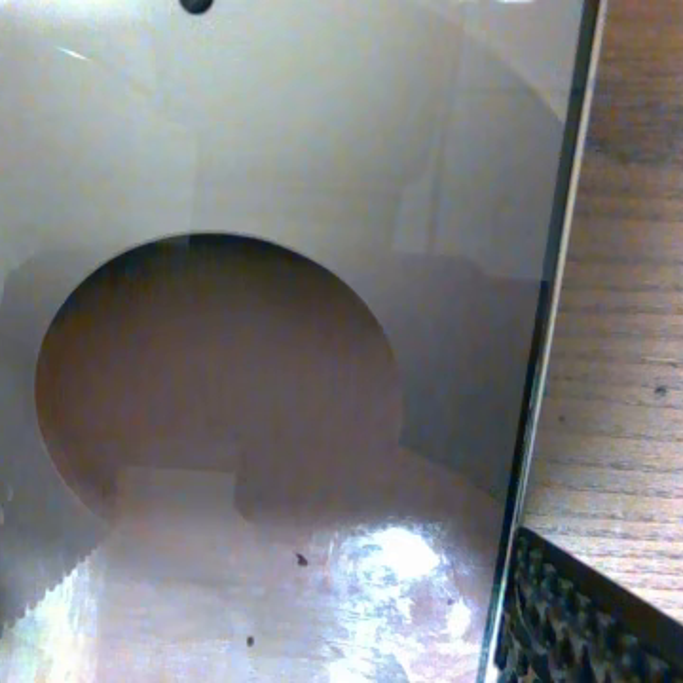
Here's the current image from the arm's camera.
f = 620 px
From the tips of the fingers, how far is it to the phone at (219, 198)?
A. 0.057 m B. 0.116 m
A. 0.057 m
